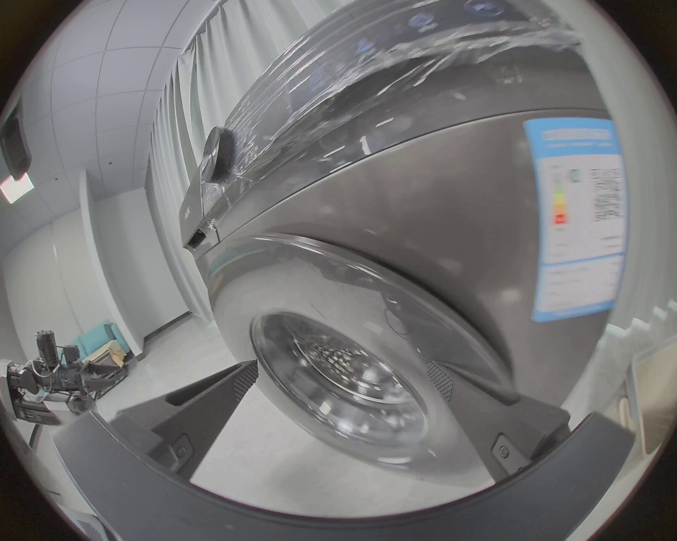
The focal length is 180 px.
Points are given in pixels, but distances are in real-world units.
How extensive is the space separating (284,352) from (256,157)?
33.6cm

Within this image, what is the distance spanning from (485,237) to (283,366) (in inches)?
15.30

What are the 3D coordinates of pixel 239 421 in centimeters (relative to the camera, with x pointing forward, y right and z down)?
(65.3, -48.1, 73.0)

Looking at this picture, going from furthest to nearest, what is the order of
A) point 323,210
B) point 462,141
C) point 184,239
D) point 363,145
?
point 184,239 > point 323,210 > point 363,145 > point 462,141

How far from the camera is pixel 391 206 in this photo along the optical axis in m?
0.10

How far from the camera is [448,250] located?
9.3cm

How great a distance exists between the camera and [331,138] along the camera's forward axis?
95mm

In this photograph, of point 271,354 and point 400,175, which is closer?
point 400,175

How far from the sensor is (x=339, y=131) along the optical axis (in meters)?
0.09

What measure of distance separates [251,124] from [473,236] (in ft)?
0.59

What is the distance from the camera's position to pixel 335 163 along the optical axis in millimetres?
102

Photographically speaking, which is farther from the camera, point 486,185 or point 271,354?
point 271,354

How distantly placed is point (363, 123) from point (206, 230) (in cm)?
26.2

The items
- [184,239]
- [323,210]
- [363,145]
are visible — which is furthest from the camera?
[184,239]

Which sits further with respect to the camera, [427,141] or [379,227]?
[379,227]

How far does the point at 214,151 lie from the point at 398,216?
186 millimetres

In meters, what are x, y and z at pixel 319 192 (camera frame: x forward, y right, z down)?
(0.117, -0.013, -0.053)

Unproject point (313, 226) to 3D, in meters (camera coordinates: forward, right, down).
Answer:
(0.133, -0.019, -0.033)

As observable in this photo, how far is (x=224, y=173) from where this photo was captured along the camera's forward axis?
0.15 meters

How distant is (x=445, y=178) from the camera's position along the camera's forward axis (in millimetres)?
77

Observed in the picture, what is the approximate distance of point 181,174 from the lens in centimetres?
107.9

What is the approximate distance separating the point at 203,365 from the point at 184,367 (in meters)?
0.27

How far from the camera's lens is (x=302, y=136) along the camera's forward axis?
10.0cm
